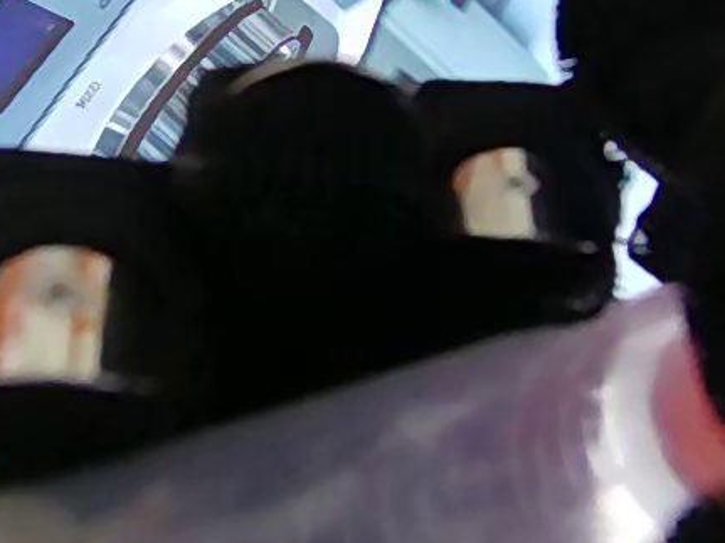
<question>Say which is nearer to the lens: the spot at <355, 205> or the spot at <150, 27>.</question>
<answer>spot at <355, 205></answer>
<question>Answer this for the image: the spot at <63, 71> closer to the camera than the spot at <49, 256>?</question>
<answer>no</answer>
<question>Estimate the camera's range to the spot at <121, 528>. (Unit: meters)</question>
<answer>0.067</answer>
<question>In this picture, how far from the camera is the spot at <391, 513>, in meters?</question>
<answer>0.073</answer>
<question>How far would I have to move to get from the spot at <150, 27> to the spot at <355, 205> in a straight line, in meters?</question>
<answer>0.803</answer>
